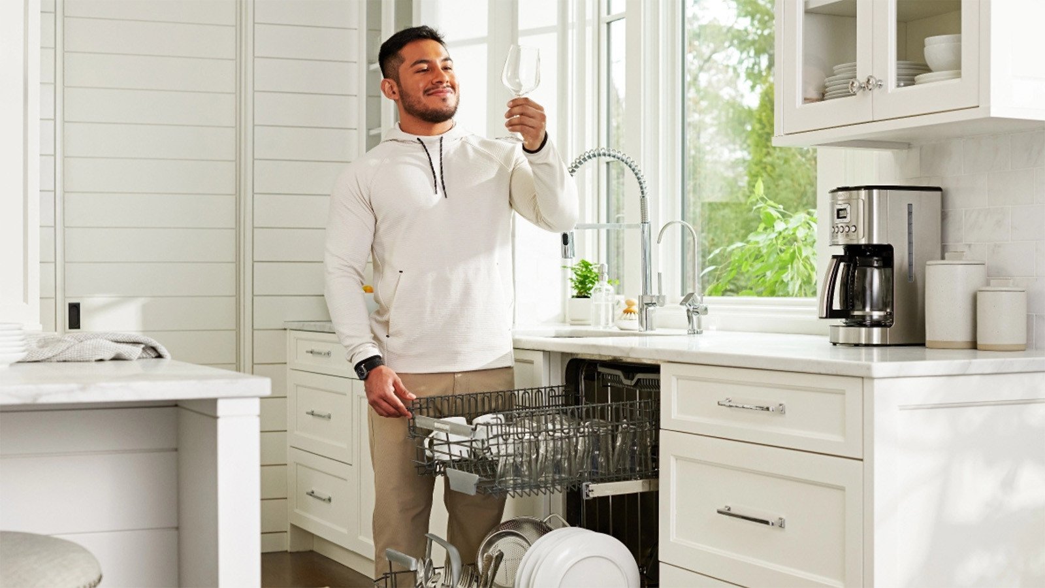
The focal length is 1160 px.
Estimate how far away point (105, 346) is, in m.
2.053
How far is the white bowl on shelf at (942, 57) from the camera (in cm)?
235.2
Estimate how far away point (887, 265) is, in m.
2.619
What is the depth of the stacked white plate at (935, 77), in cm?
236.3
